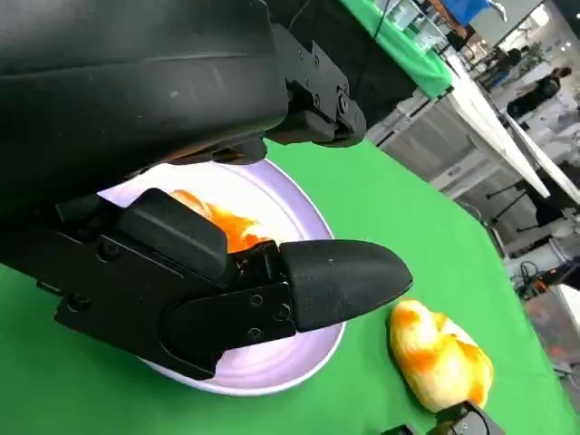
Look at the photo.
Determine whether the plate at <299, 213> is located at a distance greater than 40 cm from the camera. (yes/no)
no
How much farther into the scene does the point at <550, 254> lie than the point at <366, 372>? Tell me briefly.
184.9 cm, approximately.
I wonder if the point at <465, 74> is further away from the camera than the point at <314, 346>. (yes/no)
yes
